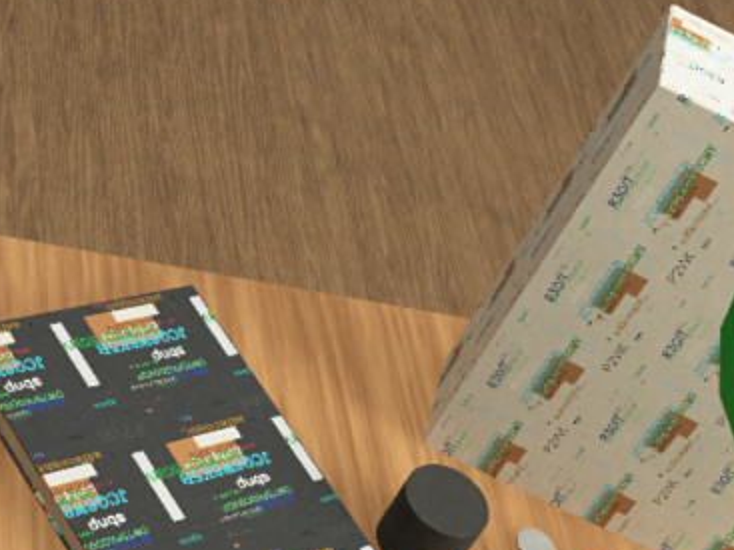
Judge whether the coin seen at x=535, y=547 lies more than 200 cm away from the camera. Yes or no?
no

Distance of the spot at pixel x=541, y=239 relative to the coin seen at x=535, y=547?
13.5 cm

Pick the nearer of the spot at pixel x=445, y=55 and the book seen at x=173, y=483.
the book seen at x=173, y=483

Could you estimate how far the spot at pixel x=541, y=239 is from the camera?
76.9 cm

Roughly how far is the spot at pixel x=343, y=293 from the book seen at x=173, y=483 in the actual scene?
138.6 cm

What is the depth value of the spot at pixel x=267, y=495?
74.1 cm

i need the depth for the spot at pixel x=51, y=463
70.8 cm

